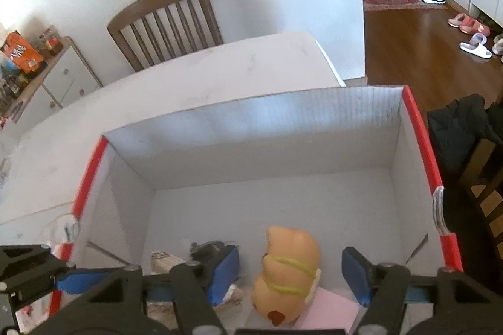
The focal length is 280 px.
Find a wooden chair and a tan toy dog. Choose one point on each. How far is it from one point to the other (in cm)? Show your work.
Wooden chair: pixel (165, 23), depth ~ 96.1 cm
Tan toy dog: pixel (290, 276), depth ~ 19.7 cm
Difference across the image ~ 92.8 cm
Depth difference = 96.1 - 19.7 = 76.4 cm
Distance = sqrt(difference across the image**2 + depth difference**2) = sqrt(92.8**2 + 76.4**2) = 120.2 cm
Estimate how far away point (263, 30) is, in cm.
107.8
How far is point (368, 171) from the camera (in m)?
0.280
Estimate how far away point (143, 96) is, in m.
0.441
